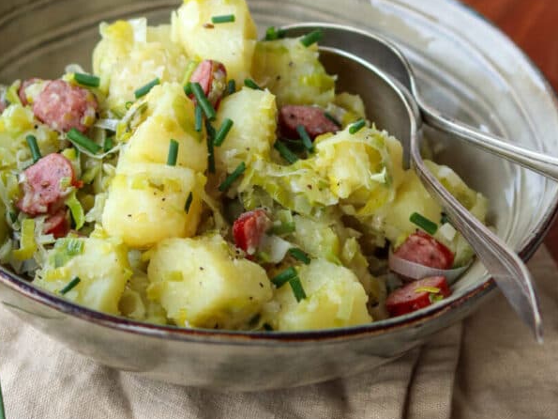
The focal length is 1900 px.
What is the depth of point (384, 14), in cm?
58.1
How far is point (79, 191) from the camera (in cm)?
51.2
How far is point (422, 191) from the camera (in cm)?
51.5
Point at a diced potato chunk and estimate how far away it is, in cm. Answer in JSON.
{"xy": [207, 284], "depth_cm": 46.9}
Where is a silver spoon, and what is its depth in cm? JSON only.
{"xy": [408, 131], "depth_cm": 54.1}
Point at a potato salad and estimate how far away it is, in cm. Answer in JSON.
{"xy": [208, 183], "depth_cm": 50.8}
